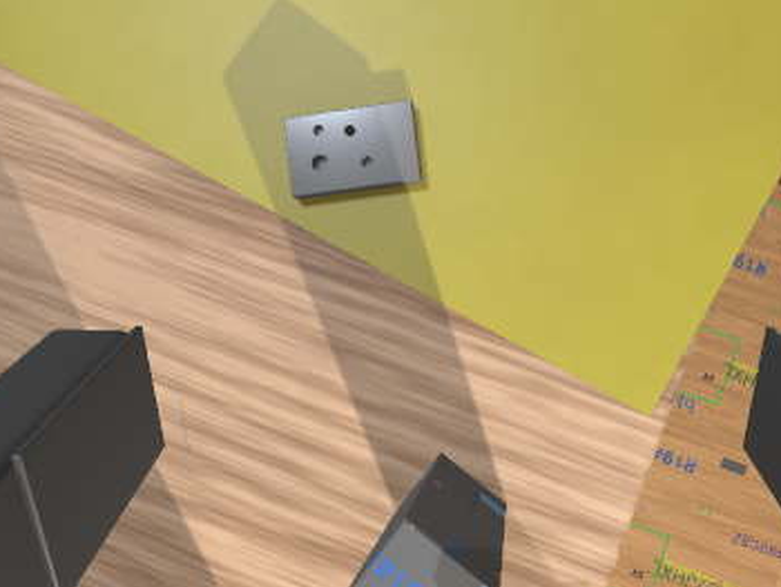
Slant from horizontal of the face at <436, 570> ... 0 deg
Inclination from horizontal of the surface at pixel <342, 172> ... 0 deg
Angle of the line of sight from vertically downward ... 11 deg
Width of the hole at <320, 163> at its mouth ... 0.8 centimetres
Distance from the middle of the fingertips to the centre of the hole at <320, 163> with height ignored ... 11.4 centimetres
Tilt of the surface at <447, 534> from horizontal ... 90 deg
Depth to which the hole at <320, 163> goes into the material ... 0.5 centimetres
